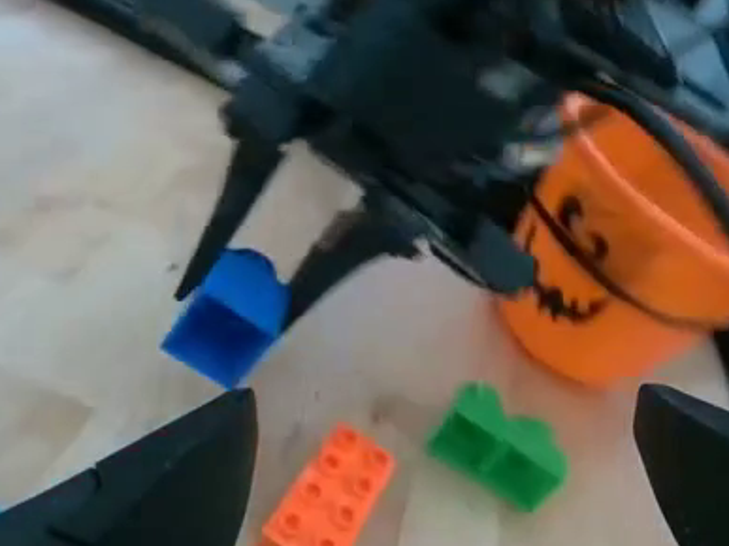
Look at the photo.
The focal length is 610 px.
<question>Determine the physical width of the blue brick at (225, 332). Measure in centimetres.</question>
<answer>3.2 centimetres.</answer>
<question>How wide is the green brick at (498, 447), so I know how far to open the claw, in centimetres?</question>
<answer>3.8 centimetres.</answer>
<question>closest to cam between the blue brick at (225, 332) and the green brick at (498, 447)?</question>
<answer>The blue brick.</answer>
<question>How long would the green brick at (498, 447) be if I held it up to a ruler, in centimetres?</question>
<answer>6.1 centimetres.</answer>
